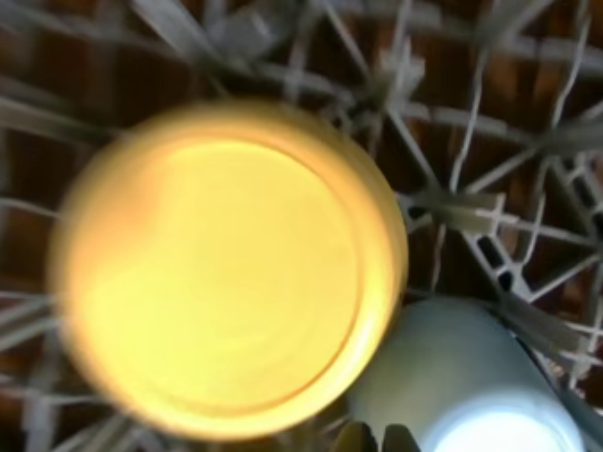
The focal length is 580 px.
- Quick check: the yellow bowl wider than 0.2 meters?
- no
